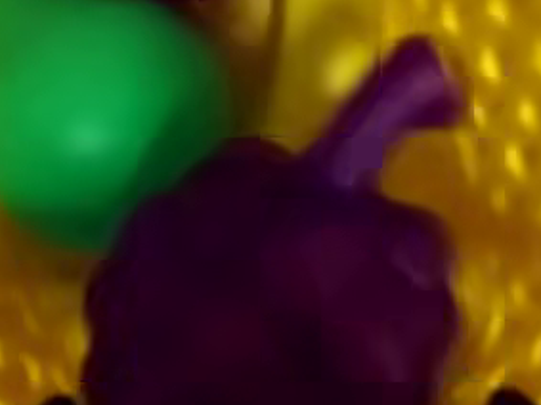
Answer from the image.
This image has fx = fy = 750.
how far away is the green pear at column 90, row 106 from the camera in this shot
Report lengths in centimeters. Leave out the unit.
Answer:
16.0
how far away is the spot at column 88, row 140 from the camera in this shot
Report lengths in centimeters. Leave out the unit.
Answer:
15.8
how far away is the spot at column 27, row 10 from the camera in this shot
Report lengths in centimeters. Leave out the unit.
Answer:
16.5
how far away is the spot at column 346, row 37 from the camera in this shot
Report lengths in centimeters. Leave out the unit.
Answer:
19.2
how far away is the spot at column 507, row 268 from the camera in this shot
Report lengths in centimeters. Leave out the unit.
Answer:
19.1
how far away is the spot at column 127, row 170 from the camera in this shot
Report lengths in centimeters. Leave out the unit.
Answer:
16.1
